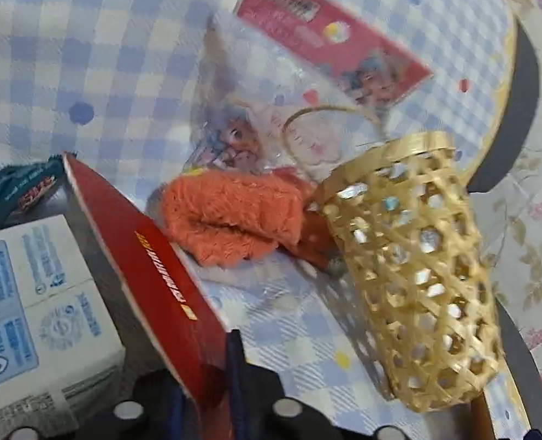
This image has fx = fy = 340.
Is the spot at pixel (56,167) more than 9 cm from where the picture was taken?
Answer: Yes
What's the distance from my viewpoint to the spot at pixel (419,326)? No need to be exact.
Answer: Estimated at 14 cm.
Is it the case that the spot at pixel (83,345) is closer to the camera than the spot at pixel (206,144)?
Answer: Yes
